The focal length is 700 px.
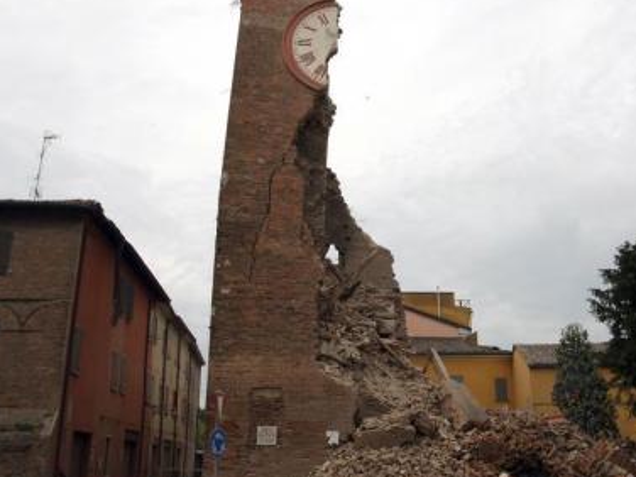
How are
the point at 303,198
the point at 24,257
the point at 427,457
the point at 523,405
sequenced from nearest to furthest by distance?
the point at 427,457
the point at 303,198
the point at 24,257
the point at 523,405

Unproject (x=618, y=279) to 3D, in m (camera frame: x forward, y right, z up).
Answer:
(18.55, 8.22, -1.15)

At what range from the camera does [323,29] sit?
1637cm

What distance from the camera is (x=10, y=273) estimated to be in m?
18.1

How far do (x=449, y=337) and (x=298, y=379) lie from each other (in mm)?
22218

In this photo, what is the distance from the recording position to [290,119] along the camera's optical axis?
15.8 meters

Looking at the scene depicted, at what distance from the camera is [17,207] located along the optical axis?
18359 mm

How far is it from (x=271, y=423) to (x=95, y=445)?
25.7 ft

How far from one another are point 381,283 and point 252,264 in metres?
4.69

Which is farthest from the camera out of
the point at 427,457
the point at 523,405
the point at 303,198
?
the point at 523,405

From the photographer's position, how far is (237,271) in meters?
14.8

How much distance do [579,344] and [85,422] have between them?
16.5 meters

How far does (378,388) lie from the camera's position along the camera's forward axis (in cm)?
1487

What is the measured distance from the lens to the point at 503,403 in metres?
30.5

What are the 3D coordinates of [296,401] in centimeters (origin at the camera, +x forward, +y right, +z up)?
(1385, -39, -316)

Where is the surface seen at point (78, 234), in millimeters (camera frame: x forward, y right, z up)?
(18355, -5893, 111)

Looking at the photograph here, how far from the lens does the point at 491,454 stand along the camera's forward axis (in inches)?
493

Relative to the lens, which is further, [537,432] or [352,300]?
[352,300]

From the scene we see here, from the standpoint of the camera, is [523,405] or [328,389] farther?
[523,405]

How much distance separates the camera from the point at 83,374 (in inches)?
736

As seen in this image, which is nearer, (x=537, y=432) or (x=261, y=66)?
(x=537, y=432)

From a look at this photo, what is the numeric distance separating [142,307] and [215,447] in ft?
46.4

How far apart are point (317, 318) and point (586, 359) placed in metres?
14.2
